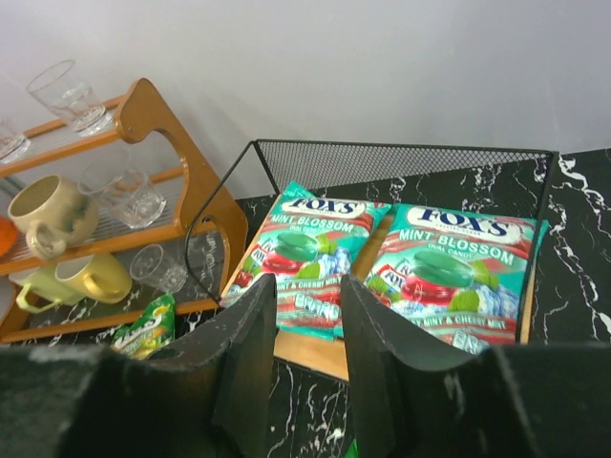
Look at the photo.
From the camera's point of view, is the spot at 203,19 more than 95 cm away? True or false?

False.

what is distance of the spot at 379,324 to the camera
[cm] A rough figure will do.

9

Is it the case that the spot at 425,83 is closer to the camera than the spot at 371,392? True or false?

False.

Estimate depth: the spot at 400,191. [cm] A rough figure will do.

64

